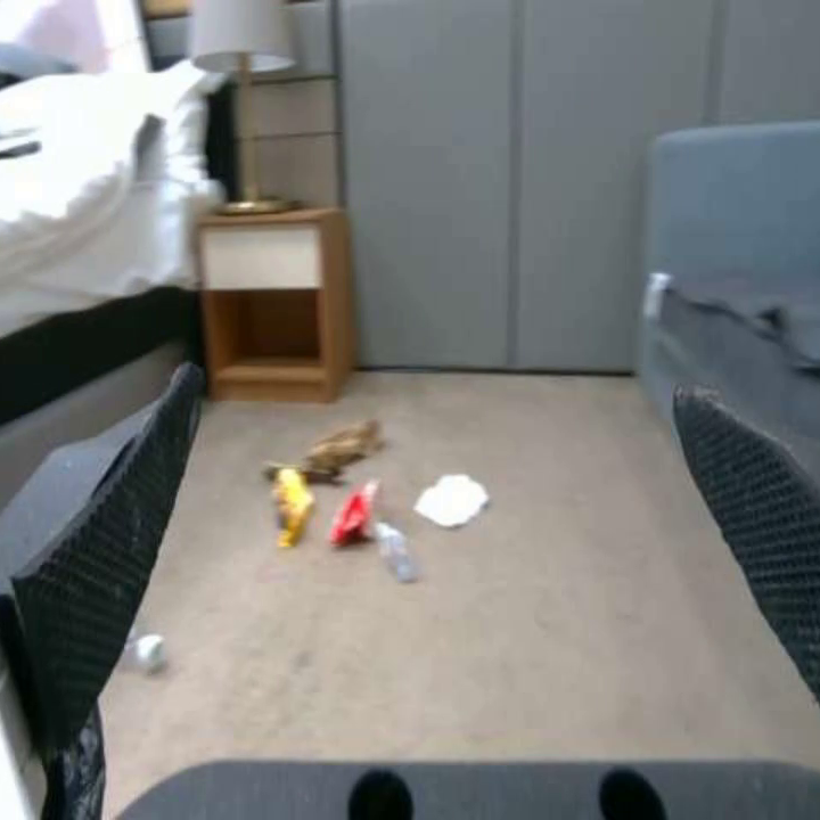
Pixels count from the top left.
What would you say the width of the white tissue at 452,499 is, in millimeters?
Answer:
127 mm
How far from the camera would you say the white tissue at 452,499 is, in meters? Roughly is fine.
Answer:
1.16 m
